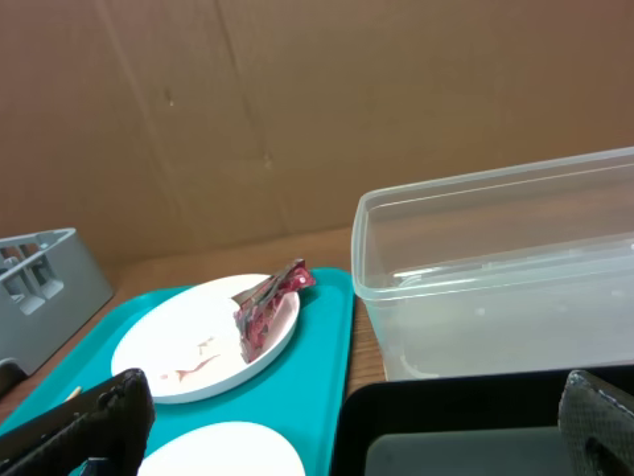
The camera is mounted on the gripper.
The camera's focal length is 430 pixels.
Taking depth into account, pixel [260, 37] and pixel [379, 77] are 6.2in apart.
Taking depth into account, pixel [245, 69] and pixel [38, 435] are 21.7in apart.
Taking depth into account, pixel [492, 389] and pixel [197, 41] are 20.4in apart.
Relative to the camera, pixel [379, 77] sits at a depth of 21.4in.
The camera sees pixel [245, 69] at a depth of 22.0in.
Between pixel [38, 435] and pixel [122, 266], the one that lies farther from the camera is pixel [122, 266].
